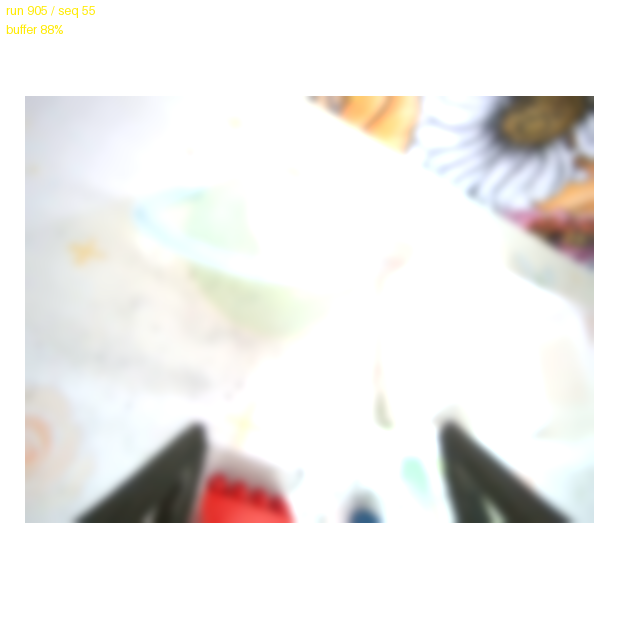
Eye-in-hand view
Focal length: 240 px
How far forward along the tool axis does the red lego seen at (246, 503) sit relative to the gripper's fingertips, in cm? 2 centimetres
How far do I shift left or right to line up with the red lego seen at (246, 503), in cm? 5 centimetres left
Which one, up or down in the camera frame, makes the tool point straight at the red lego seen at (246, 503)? down
